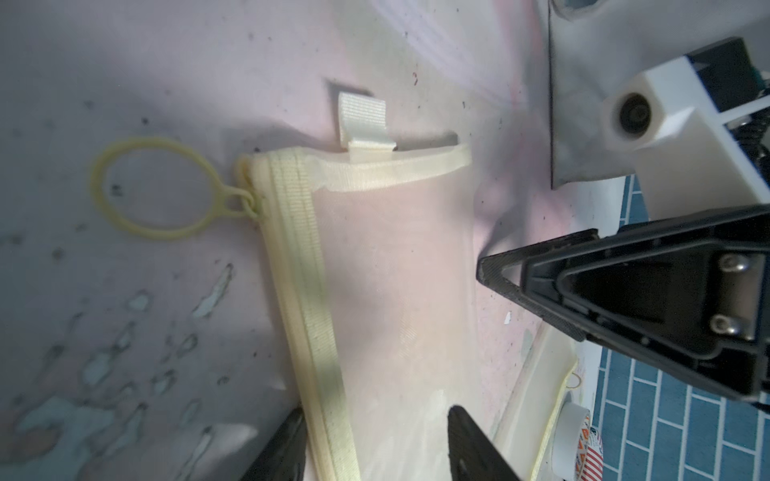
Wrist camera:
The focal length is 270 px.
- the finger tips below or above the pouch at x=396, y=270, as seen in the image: Below
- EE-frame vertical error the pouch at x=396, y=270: Up: 1.1 inches
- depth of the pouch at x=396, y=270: 4.8 inches
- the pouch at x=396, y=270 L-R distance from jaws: Right: 0.3 inches
